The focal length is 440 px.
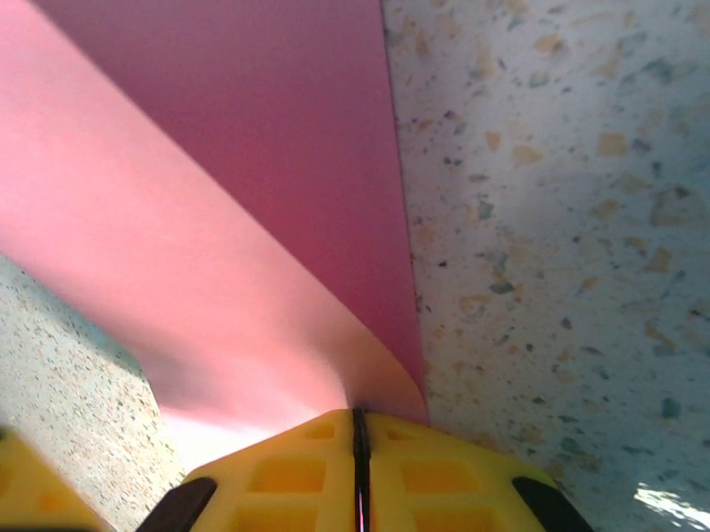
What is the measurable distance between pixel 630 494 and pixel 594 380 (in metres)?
0.020

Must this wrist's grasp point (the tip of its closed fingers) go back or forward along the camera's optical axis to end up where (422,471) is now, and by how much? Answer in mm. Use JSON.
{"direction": "back", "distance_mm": 23}

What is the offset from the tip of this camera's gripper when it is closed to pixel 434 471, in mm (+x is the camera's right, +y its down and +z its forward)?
(11, -2, -23)

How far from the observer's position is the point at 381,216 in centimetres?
6.7

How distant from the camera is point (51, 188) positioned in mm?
110

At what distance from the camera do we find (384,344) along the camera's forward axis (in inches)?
3.06

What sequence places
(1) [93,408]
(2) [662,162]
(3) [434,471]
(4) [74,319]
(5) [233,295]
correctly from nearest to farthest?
(2) [662,162], (3) [434,471], (5) [233,295], (4) [74,319], (1) [93,408]

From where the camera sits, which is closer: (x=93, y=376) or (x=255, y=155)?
(x=255, y=155)

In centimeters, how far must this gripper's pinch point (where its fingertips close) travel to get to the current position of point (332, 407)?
0.8

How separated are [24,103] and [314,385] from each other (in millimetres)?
89

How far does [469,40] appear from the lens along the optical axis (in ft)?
0.171

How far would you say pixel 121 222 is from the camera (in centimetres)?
10.2

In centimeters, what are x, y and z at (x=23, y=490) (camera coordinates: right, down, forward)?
(-7.9, 5.2, 10.2)

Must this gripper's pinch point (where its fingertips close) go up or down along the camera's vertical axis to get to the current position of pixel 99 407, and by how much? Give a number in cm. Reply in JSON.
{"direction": "down", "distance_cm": 2.5}

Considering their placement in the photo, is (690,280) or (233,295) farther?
(233,295)

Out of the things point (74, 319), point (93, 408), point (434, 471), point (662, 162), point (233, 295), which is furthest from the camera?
point (93, 408)

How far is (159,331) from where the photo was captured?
0.402 feet

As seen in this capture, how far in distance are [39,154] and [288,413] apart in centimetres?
8.7

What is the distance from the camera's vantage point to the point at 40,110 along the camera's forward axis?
94mm

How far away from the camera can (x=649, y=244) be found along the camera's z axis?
0.050 meters

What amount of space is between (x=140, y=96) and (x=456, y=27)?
0.057m

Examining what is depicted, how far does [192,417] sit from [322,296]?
0.273ft

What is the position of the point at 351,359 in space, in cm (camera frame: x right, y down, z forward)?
(-0.1, 1.7, 8.4)

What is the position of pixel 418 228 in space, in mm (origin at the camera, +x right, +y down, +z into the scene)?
(9, -6, 66)

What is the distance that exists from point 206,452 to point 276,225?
0.101 metres

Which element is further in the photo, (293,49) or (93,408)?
(93,408)

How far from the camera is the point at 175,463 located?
16.3 centimetres
